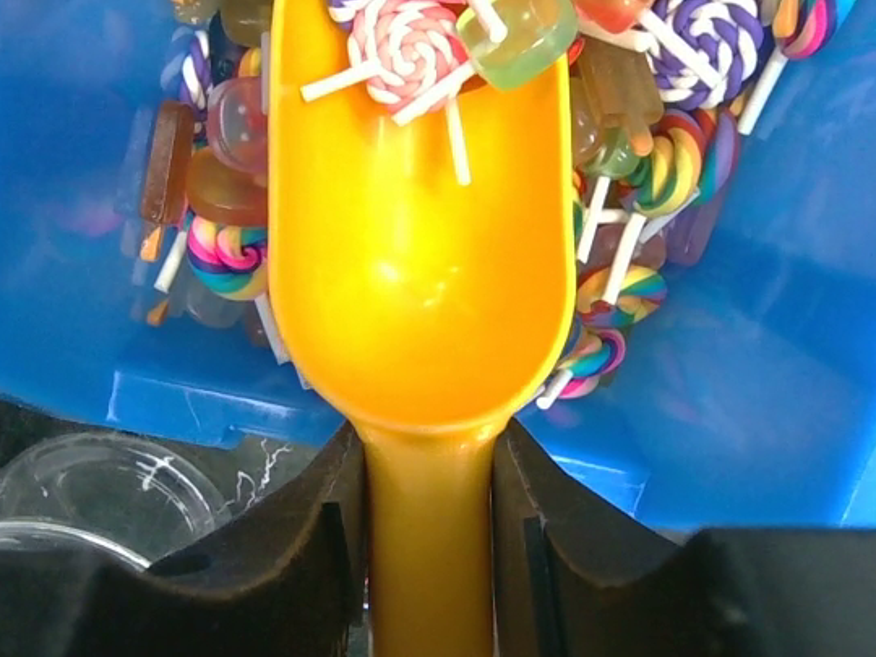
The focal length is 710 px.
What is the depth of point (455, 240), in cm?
15.8
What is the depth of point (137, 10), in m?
0.131
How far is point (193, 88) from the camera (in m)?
0.155
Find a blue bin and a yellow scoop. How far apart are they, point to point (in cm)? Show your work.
Blue bin: at (771, 411), depth ≈ 12.9 cm
Yellow scoop: at (417, 261), depth ≈ 15.8 cm
Offset in the image plane ≈ 7.3 cm
Depth offset = 15.8 - 12.9 = 2.9 cm
Distance = sqrt(offset in the image plane^2 + depth offset^2) = sqrt(7.3^2 + 2.9^2) = 7.9 cm
